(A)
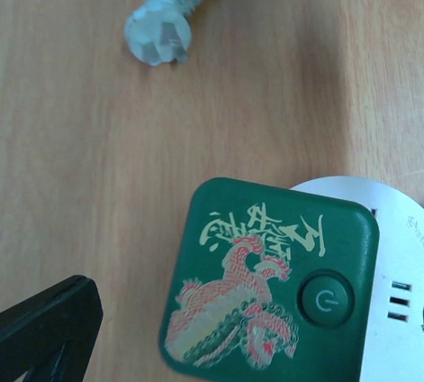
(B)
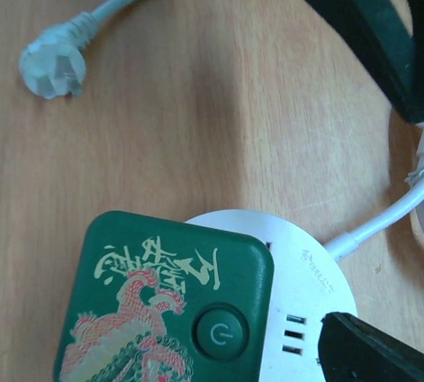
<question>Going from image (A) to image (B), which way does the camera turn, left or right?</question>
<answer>right</answer>
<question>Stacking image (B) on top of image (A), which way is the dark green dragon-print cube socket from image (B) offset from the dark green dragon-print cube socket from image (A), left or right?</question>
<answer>left</answer>
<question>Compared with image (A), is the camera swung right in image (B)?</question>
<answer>yes</answer>
